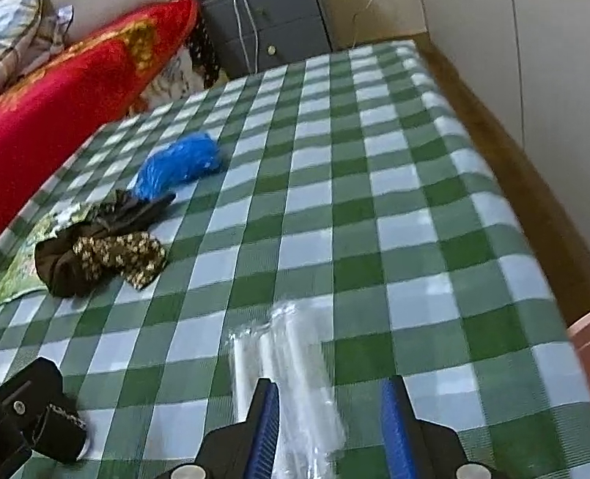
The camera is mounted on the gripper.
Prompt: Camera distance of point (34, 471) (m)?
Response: Estimated at 0.195 metres.

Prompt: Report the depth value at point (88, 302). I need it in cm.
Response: Point (88, 302) sits about 30.1 centimetres away.

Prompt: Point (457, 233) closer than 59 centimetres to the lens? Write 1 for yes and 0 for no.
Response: 1

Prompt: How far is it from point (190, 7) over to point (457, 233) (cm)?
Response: Around 113.4 centimetres.

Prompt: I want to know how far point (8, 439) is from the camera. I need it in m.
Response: Estimated at 0.104 metres.

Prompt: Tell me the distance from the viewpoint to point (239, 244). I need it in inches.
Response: Looks like 11.6 inches.

